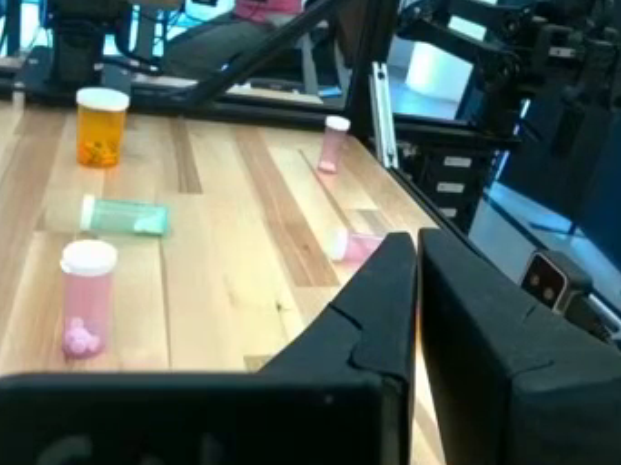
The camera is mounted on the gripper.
(1) How far is the pink bottle near (x=88, y=255) from my fingertips? Answer in a sentence.
Solution: Measured from the fingertips, the pink bottle near (x=88, y=255) is 26.1 centimetres away.
